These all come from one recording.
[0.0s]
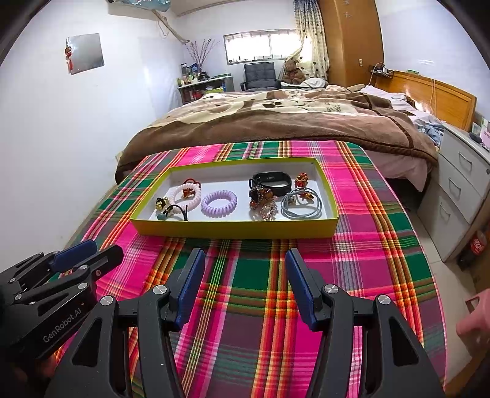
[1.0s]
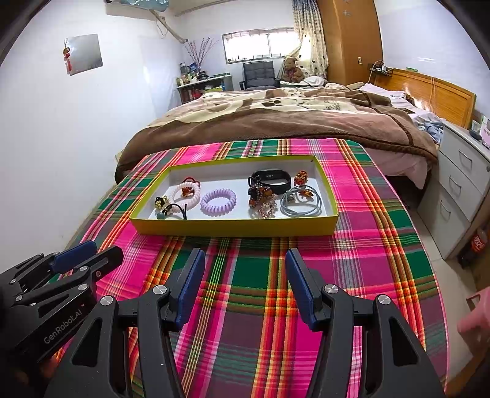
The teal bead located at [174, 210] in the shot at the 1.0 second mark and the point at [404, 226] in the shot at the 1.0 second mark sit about 34.6cm from each other.
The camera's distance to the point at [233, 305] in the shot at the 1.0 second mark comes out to 16.6cm.
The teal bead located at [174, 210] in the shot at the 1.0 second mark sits 28.4cm from the camera.
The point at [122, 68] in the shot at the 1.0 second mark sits 121.9cm from the camera.
